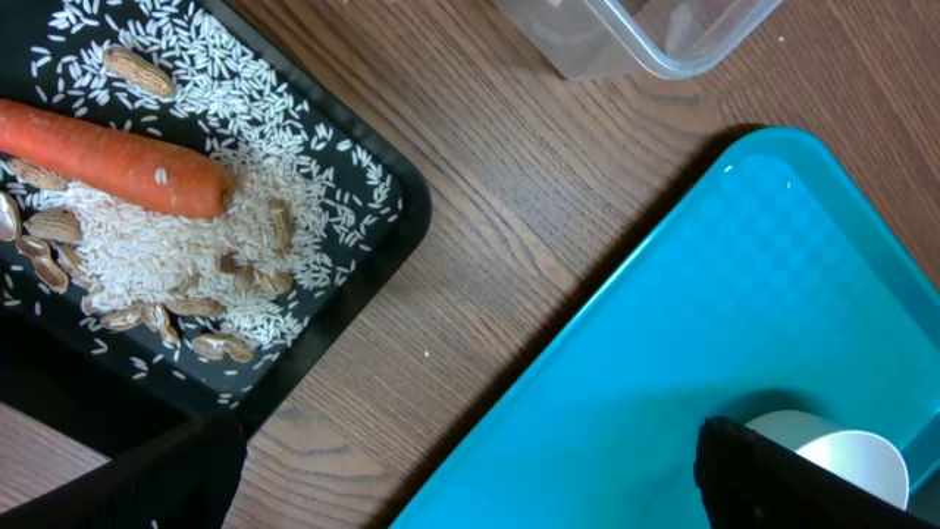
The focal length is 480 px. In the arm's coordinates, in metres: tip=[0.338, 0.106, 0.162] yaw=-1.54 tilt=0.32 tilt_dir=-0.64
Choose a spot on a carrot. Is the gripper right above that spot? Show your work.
Carrot: pixel (157, 175)
Going straight down, the gripper lands at: (407, 264)
Gap right in the image ≈ -0.105 m
Gap up in the image ≈ 0.047 m
Image right, in the arm's axes = (cos(yaw), sin(yaw)) = (cos(-1.54), sin(-1.54)) = (0.031, -1.000)
Image up, in the arm's axes = (-sin(yaw), cos(yaw)) = (1.000, 0.031)
Move = gap right × image right + gap up × image up = -0.105 × (0.031, -1.000) + 0.047 × (1.000, 0.031) = (0.044, 0.106) m
New position = tip + move = (0.338, 0.106) + (0.044, 0.106) = (0.382, 0.212) m
Length of the move = √(0.044² + 0.106²) = 0.115 m
Lined up (within 0.02 m)? 0.115 ≥ 0.02, so no
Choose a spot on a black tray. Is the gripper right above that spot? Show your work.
Black tray: pixel (69, 387)
Going straight down, the gripper lands at: (407, 264)
Gap right in the image ≈ -0.161 m
Gap up in the image ≈ -0.051 m
Image right, in the arm's axes = (cos(yaw), sin(yaw)) = (cos(-1.54), sin(-1.54)) = (0.031, -1.000)
Image up, in the arm's axes = (-sin(yaw), cos(yaw)) = (1.000, 0.031)
Move = gap right × image right + gap up × image up = -0.161 × (0.031, -1.000) + (-0.051) × (1.000, 0.031) = (-0.056, 0.159) m
New position = tip + move = (0.338, 0.106) + (-0.056, 0.159) = (0.282, 0.265) m
Length of the move = √((-0.056)² + 0.159²) = 0.169 m
Lined up (within 0.02 m)? 0.169 ≥ 0.02, so no
